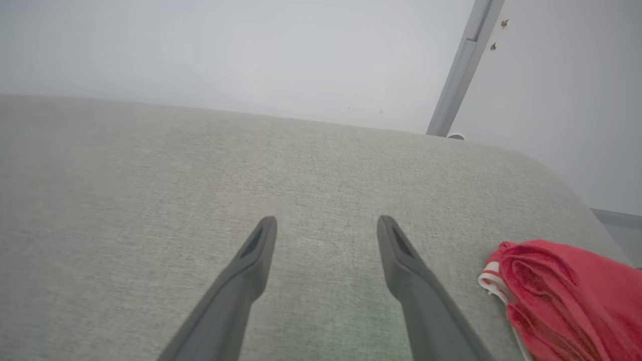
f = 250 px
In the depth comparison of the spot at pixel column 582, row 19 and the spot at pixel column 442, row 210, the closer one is the spot at pixel column 442, row 210.
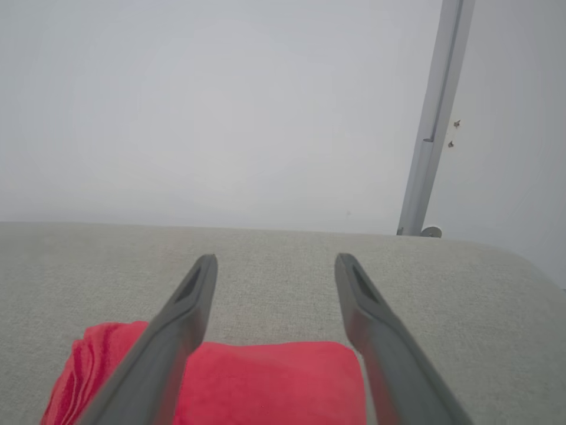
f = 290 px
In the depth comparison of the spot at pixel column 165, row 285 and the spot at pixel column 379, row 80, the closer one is the spot at pixel column 165, row 285.
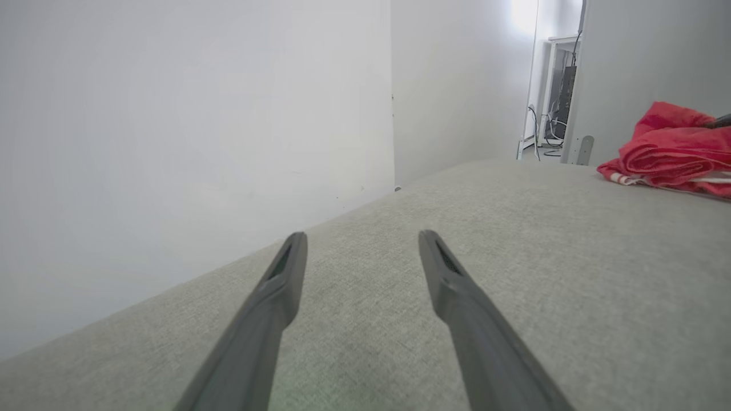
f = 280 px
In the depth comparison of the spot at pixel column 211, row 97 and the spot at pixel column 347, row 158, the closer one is the spot at pixel column 211, row 97.
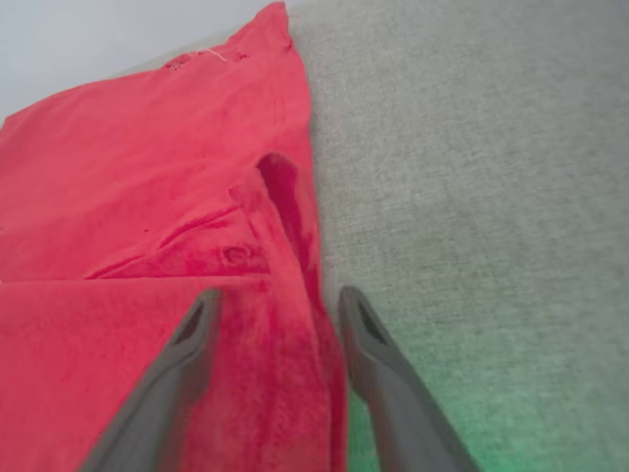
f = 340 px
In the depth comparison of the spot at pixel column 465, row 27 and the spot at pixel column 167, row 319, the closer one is the spot at pixel column 167, row 319.
